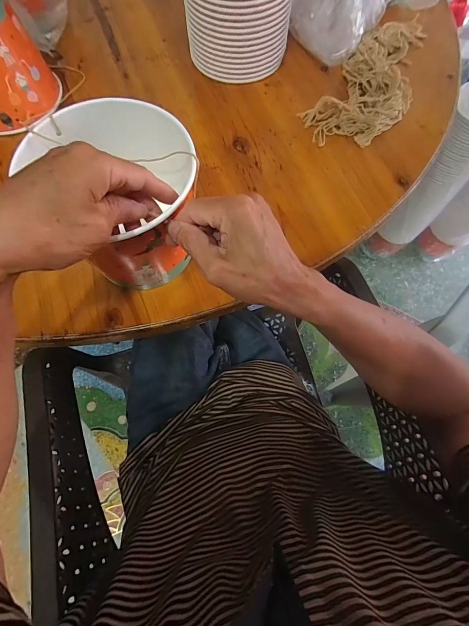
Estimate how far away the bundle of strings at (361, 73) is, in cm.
48.4
